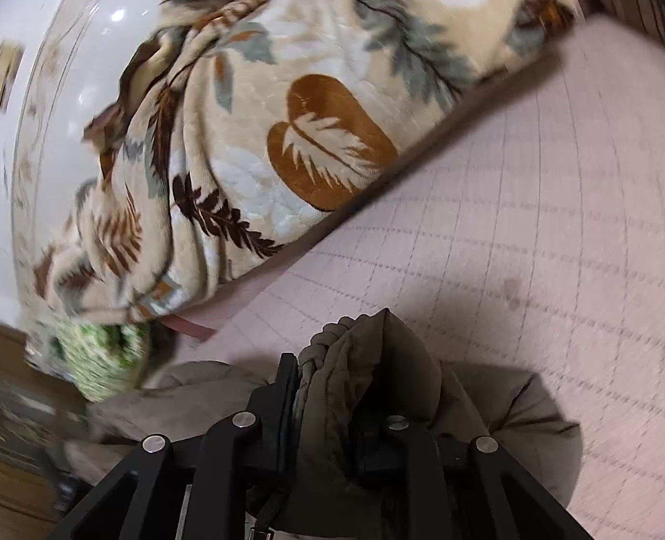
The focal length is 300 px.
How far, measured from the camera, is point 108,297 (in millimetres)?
353

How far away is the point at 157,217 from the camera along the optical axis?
30.7cm

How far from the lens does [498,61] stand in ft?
0.522

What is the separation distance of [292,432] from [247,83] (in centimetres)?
27.2

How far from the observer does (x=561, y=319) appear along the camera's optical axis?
0.138 m

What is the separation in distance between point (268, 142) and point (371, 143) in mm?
94

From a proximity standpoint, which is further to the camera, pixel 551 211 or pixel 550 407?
pixel 551 211

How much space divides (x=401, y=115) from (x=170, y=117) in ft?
0.776

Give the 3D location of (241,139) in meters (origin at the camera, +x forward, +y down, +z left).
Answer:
(0.254, -0.125, 0.085)

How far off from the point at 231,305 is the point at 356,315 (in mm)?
242

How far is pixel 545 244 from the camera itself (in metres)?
0.161

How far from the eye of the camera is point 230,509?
42 millimetres

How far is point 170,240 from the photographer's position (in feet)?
1.074

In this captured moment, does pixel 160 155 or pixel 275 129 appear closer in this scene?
pixel 275 129

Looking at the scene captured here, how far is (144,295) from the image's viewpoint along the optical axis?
0.358 m

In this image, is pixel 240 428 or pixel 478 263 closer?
pixel 240 428

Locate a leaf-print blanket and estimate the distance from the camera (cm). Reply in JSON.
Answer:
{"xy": [305, 113], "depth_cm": 22.4}

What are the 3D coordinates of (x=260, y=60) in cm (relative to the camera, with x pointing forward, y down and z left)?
(21.1, -18.9, 6.1)
